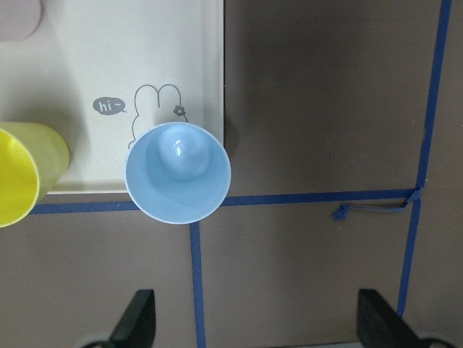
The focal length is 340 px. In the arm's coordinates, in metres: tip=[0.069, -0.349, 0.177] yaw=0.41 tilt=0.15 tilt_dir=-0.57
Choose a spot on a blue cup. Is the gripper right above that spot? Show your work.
Blue cup: pixel (177, 166)
Where the gripper would land: (230, 189)
Error right in the image ≈ -0.052 m
Error up in the image ≈ 0.027 m
Image right, in the arm's axes = (cos(yaw), sin(yaw)) = (cos(0.41), sin(0.41)) = (0.917, 0.399)
Image up, in the arm's axes = (-sin(yaw), cos(yaw)) = (-0.399, 0.917)
Move = error right × image right + error up × image up = -0.052 × (0.917, 0.399) + 0.027 × (-0.399, 0.917) = (-0.058, 0.004) m
Target = tip + move = (0.069, -0.349) + (-0.058, 0.004) = (0.011, -0.345) m
Length of the move = √((-0.058)² + 0.004²) = 0.058 m
Lined up (within 0.02 m)? 0.058 ≥ 0.02, so no
